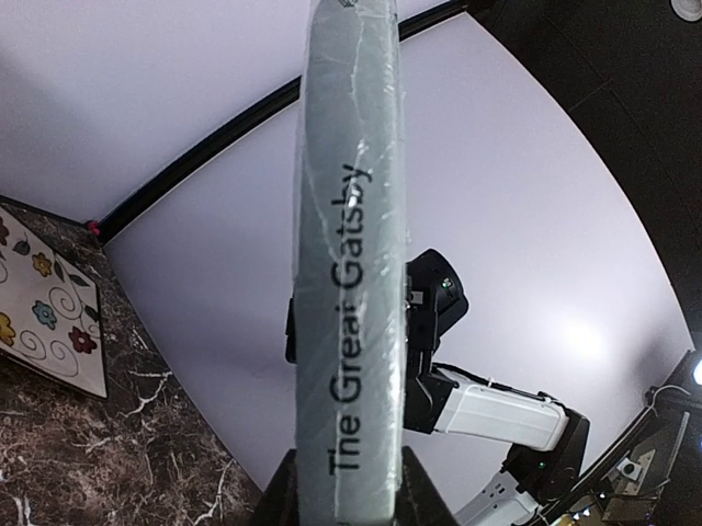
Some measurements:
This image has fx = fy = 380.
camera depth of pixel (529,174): 27.0 inches
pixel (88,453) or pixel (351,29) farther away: pixel (88,453)
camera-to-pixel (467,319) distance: 25.4 inches
